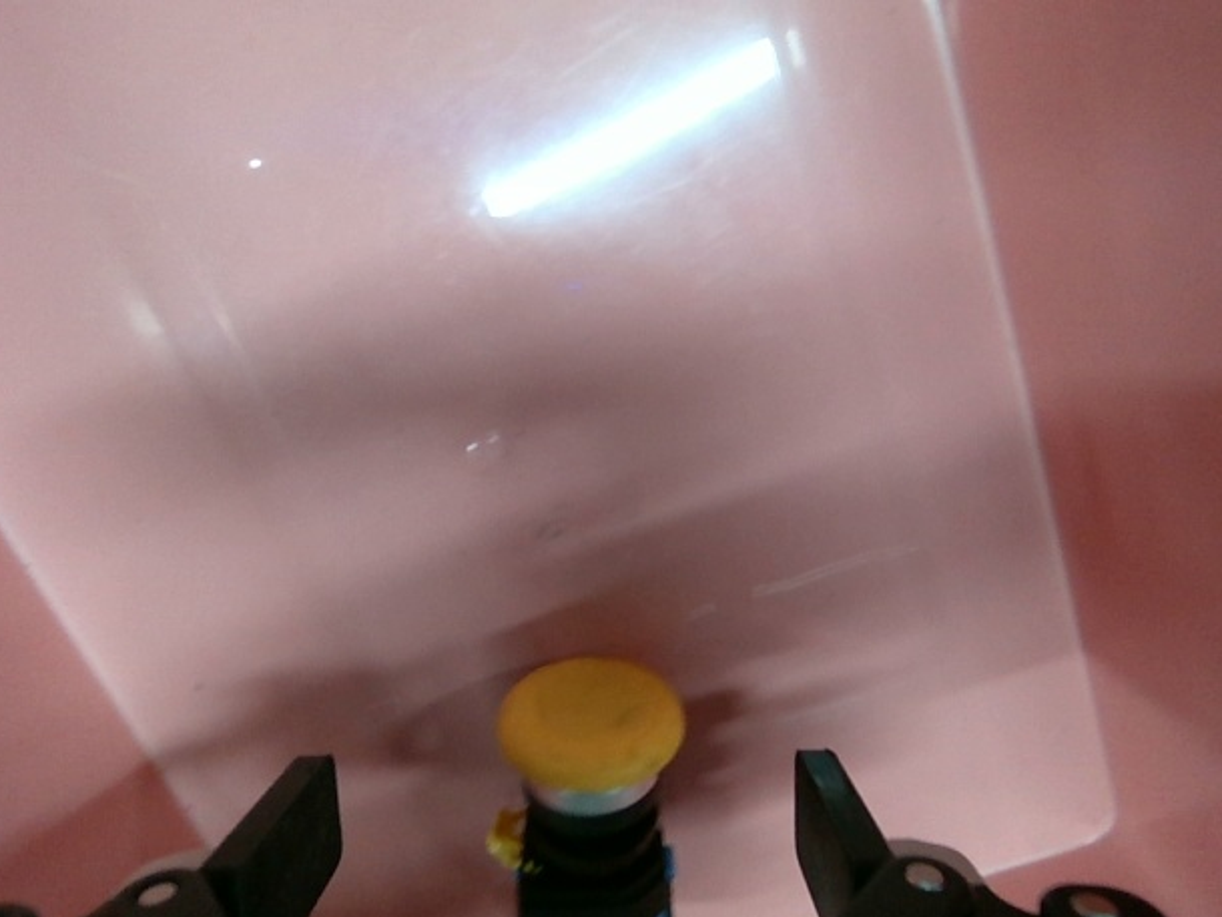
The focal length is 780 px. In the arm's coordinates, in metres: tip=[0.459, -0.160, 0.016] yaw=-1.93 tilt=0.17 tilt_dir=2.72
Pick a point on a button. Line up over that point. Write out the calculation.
Button: at (590, 805)
Spot straight below the gripper: (567, 767)
Gap right in the picture ≈ 0.004 m
Gap up in the picture ≈ -0.009 m
Picture right, in the arm's axes = (cos(yaw), sin(yaw)) = (cos(-1.93), sin(-1.93)) = (-0.352, -0.936)
Picture up, in the arm's axes = (-sin(yaw), cos(yaw)) = (0.936, -0.352)
Move = gap right × picture right + gap up × picture up = 0.004 × (-0.352, -0.936) + (-0.009) × (0.936, -0.352) = (-0.010, -0.001) m
New position = tip + move = (0.459, -0.160) + (-0.010, -0.001) = (0.449, -0.161) m
Distance to move = √((-0.010)² + (-0.001)²) = 0.010 m
Already lined up (within 0.02 m)? 0.010 < 0.02, so yes
